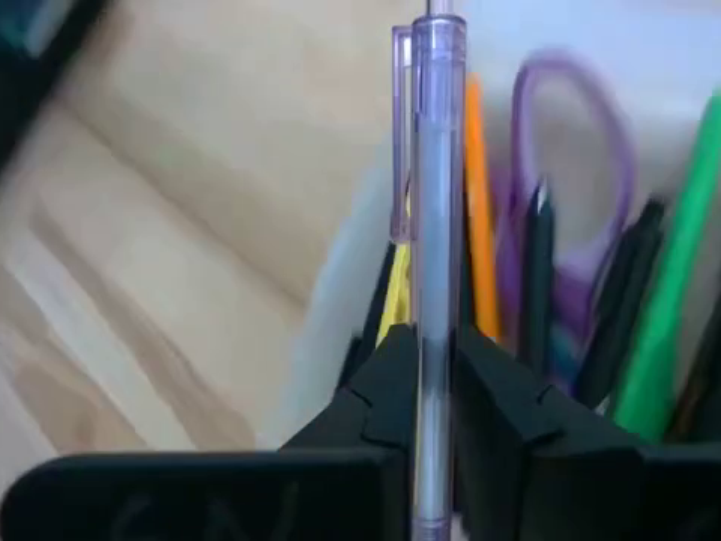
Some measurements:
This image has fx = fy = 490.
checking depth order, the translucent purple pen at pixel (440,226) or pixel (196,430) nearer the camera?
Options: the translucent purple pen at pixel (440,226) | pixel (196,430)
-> the translucent purple pen at pixel (440,226)
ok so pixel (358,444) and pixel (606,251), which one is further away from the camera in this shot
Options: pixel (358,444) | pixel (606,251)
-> pixel (606,251)
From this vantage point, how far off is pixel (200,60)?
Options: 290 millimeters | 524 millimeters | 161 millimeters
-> 290 millimeters
